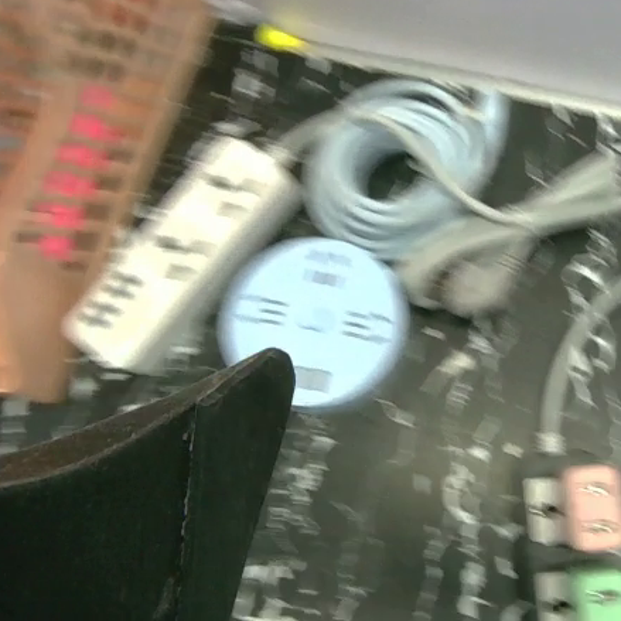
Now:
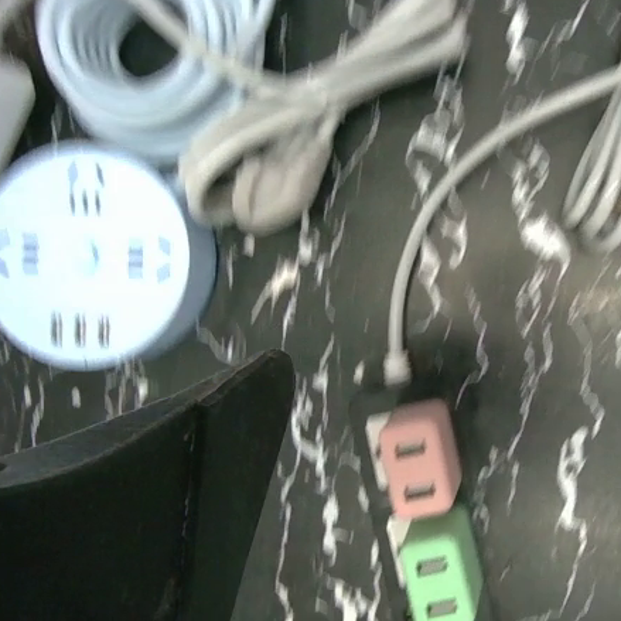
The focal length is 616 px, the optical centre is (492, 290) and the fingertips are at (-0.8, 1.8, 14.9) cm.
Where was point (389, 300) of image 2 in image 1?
[546, 391]
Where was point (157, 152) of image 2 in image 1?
[386, 251]
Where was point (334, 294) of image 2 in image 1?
[505, 381]
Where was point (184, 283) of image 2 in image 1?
[383, 353]
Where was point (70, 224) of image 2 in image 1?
[309, 292]
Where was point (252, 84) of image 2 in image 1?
[480, 208]
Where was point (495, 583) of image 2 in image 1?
out of view
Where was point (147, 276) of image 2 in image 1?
[361, 340]
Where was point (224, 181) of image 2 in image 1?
[445, 276]
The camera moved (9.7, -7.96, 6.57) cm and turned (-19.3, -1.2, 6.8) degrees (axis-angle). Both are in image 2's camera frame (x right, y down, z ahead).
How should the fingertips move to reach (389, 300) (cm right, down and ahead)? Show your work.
Same point in image 1: (546, 391)
Lens distortion: small
With the camera's turn undone = (546, 391) rotated by (19.3, 1.2, -6.8) degrees = (559, 174)
Disparity in x = 559 - 389 = 170 px
Pixels from centre = 559 - 492 = 67 px
Depth = (focal length * move right - pixels from centre * move ahead) / disparity = (616 * 9.7 - 67 * 6.57) / 170 = (5975.2 - 440.19) / 170 = 5535.01 / 170 = 32.6 cm
Right of the camera = (x - centre x) * depth / focal length = (389 - 492) * 32.6 / 616 = -5.5 cm
Down from the camera = (y - centre y) * depth / focal length = (300 - 290) * 32.6 / 616 = 0.5 cm
From the fingertips = (right, down, depth) - fingertips = (-5.5, 0.5, 32.6) - (-0.8, 1.8, 14.9) = (-4.7, -1.3, 17.7) cm
Would closing now pinch that exact spot? no
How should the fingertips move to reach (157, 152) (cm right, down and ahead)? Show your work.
Same point in image 1: (386, 251)
Lens distortion: small
With the camera's turn undone = (386, 251) rotated by (19.3, 1.2, -6.8) degrees = (374, 44)
Disparity in x = 374 - 157 = 217 px
Pixels from centre = 374 - 492 = -118 px
Depth = (focal length * move right - pixels from centre * move ahead) / disparity = (616 * 9.7 - (-118) * 6.57) / 217 = (5975.2 - (-775.26)) / 217 = 6750.46 / 217 = 31.1 cm
Right of the camera: about -17.0 cm
Down from the camera: about -7.1 cm
From the fingertips = (right, down, depth) - fingertips = (-17.0, -7.1, 31.1) - (-0.8, 1.8, 14.9) = (-16.2, -8.9, 16.2) cm
Would closing now pinch that exact spot? no
